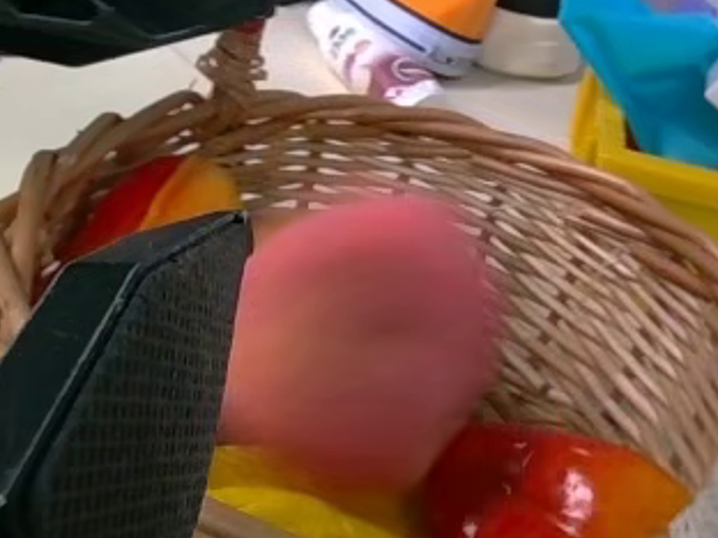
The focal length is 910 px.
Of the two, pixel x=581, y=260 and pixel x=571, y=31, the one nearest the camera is pixel x=581, y=260.
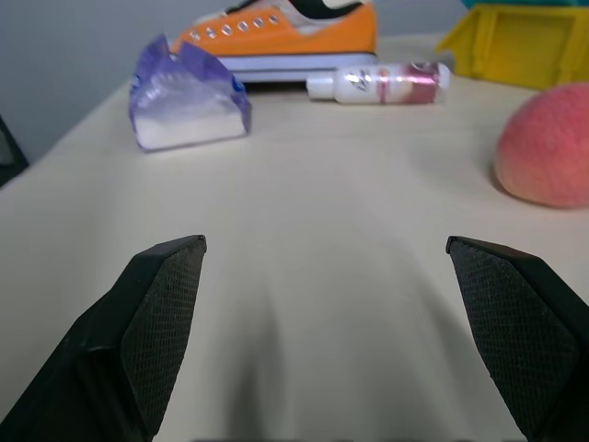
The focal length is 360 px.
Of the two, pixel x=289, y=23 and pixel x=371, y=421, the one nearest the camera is pixel x=371, y=421.
